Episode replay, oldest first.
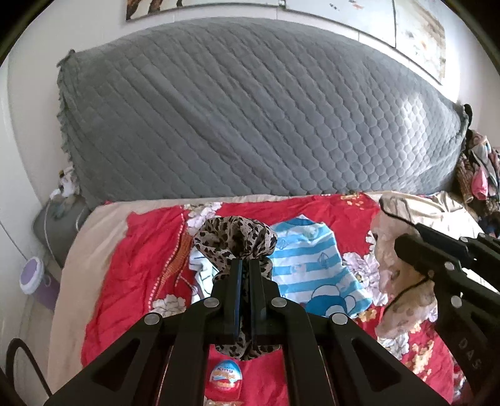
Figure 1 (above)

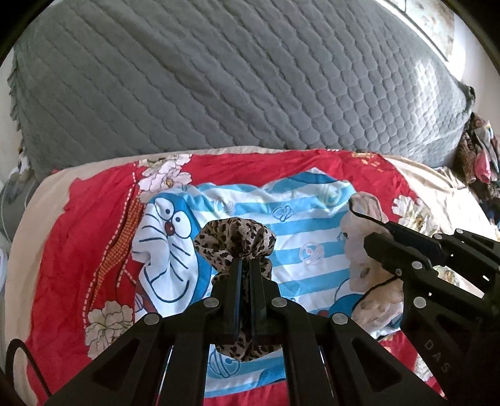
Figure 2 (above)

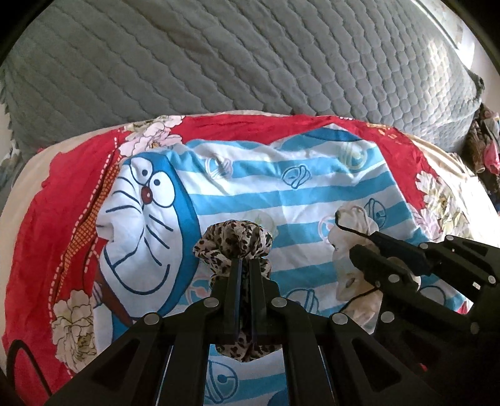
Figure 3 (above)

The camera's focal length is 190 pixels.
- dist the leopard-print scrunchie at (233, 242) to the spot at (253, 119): 25 centimeters
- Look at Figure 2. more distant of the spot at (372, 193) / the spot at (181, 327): The spot at (372, 193)
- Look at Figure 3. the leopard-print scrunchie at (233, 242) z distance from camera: 13 centimeters
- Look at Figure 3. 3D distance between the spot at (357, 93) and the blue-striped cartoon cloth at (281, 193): 40 centimeters
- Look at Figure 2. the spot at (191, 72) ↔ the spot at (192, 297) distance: 41 centimeters
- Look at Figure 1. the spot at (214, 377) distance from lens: 22 centimeters
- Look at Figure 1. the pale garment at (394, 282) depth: 10 centimeters
